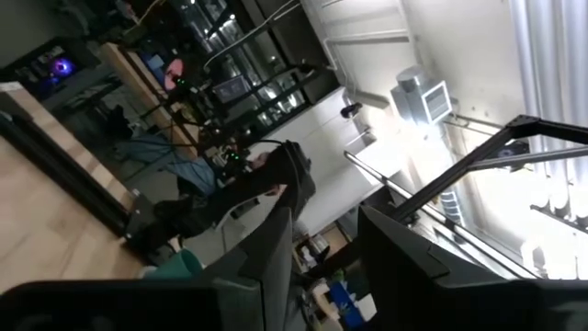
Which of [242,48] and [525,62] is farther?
[242,48]

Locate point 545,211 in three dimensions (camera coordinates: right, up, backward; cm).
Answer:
(185.8, -31.7, -220.5)

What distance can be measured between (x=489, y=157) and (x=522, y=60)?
119.3 cm

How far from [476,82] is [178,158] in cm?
267.5

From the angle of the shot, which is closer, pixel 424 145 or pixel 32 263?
pixel 32 263

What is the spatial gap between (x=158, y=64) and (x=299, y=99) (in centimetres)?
323.4

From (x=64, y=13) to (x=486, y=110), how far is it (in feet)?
16.228

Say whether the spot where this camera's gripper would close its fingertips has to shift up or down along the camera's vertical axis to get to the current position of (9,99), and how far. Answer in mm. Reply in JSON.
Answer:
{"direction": "up", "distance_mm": 144}

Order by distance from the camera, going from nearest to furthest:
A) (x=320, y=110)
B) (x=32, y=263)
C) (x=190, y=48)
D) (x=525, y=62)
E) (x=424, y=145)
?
(x=32, y=263) < (x=525, y=62) < (x=424, y=145) < (x=190, y=48) < (x=320, y=110)

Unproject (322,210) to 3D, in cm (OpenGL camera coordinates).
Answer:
(44.5, -71.6, -515.3)

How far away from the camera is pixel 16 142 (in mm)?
507

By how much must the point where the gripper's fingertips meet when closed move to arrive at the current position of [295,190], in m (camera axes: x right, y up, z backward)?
(-0.013, -0.021, -0.437)

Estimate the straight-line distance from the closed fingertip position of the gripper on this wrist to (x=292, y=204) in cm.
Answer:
42.3

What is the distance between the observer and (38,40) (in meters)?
2.845

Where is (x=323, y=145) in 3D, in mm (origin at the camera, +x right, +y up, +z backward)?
(462, 396, -5173)

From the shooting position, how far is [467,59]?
2.689 meters

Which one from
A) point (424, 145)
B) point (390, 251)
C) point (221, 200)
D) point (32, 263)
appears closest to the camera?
point (390, 251)

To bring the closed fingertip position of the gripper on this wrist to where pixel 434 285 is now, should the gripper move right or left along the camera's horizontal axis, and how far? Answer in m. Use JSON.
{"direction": "right", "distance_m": 0.016}

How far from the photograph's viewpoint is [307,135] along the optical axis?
5.136 meters

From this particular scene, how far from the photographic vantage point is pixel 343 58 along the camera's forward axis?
15.786 feet

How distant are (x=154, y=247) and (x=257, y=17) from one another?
4.414 meters

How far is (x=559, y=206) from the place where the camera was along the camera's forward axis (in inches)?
84.31

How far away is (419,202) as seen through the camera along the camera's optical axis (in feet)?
2.733

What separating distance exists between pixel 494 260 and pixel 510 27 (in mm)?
1993

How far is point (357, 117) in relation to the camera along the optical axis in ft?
17.235

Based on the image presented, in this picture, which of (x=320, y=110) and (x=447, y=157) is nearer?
(x=447, y=157)

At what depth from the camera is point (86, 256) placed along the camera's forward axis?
0.501m
